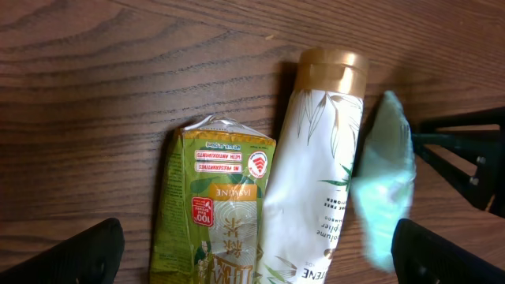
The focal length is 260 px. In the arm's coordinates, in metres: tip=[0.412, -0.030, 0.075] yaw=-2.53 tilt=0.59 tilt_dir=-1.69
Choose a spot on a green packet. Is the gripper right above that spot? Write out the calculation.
Green packet: pixel (219, 151)
Where the gripper would land: (220, 206)
Offset right in the picture ≈ 0.000 m
Offset up in the picture ≈ 0.028 m
Picture right, in the arm's axes = (cos(yaw), sin(yaw)) = (cos(-2.53), sin(-2.53)) = (-0.819, -0.574)
Picture up, in the arm's axes = (-sin(yaw), cos(yaw)) = (0.574, -0.819)
Move = offset right × picture right + offset up × picture up = 0.000 × (-0.819, -0.574) + 0.028 × (0.574, -0.819) = (0.016, -0.023) m
New position = tip + move = (0.412, -0.030) + (0.016, -0.023) = (0.428, -0.053) m
Length of the move = √(0.016² + (-0.023)²) = 0.028 m
Lined up (within 0.02 m)? 0.028 ≥ 0.02, so no
